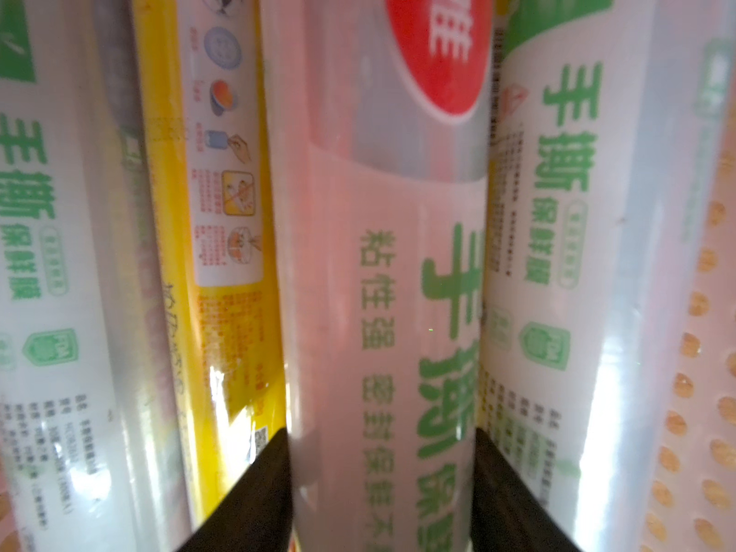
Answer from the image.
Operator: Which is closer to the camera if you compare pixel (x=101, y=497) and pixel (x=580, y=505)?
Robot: Pixel (x=580, y=505)
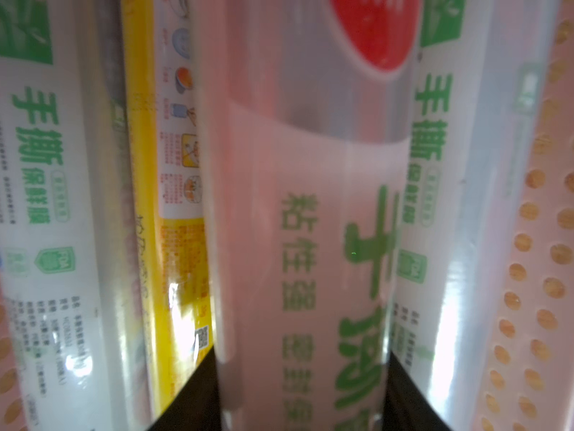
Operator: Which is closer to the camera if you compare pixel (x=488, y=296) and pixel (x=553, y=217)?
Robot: Pixel (x=488, y=296)
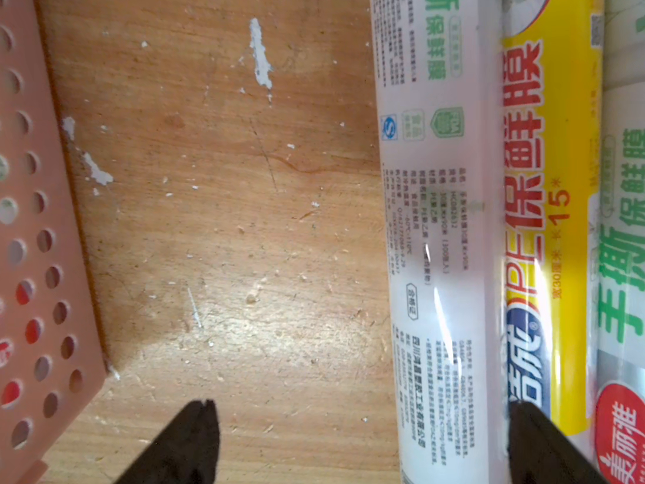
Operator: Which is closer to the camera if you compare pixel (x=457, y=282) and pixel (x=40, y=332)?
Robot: Pixel (x=457, y=282)
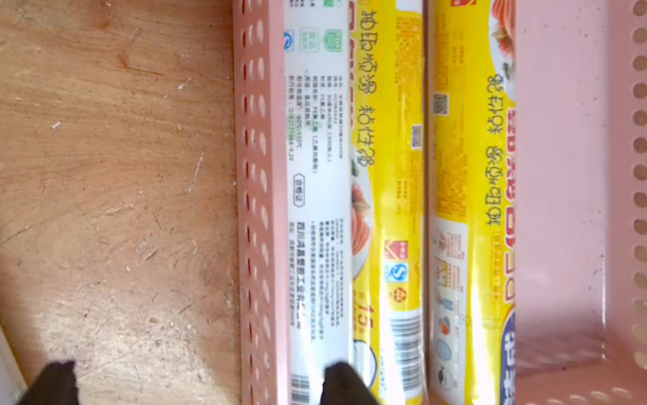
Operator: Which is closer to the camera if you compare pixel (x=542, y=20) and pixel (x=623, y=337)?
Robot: Pixel (x=542, y=20)
